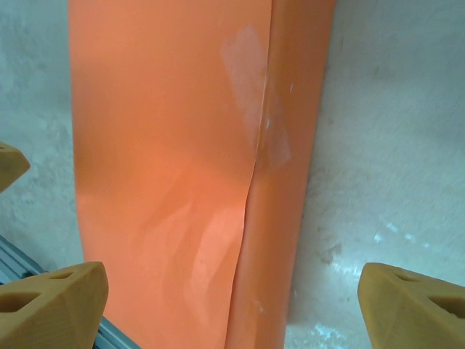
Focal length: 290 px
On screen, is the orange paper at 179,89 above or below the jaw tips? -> above
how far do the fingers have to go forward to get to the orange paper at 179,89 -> around 7.1 centimeters
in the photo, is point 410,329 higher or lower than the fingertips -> lower
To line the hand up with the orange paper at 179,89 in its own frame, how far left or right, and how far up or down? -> left: 2.7 centimeters; up: 5.0 centimeters
